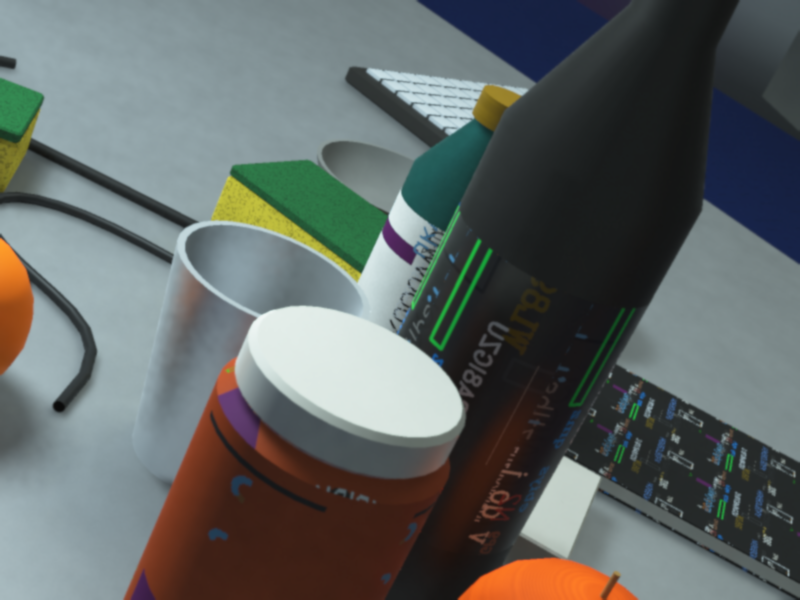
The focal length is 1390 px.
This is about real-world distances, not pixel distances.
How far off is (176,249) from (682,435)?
347 millimetres

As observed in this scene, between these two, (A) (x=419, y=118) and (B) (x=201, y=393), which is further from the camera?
(A) (x=419, y=118)

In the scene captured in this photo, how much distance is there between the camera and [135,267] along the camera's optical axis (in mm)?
683

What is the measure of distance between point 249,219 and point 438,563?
0.291 metres

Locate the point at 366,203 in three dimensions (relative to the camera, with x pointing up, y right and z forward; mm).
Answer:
(54, -19, 780)

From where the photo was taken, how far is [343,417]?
380mm

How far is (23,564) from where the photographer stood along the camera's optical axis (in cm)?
46.8

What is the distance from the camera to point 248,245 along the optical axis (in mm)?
561

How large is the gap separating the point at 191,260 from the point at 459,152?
0.151 metres

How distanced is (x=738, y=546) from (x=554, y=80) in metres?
0.304

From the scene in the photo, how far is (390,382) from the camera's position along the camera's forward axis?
409 millimetres

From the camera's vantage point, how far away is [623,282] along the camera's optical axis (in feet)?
1.517

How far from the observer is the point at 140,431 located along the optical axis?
1.787 ft

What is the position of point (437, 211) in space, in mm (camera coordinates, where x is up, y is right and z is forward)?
(40, 17, 634)

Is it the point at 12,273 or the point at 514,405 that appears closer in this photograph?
the point at 514,405

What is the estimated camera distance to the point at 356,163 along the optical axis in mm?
895

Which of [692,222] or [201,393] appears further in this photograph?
[201,393]
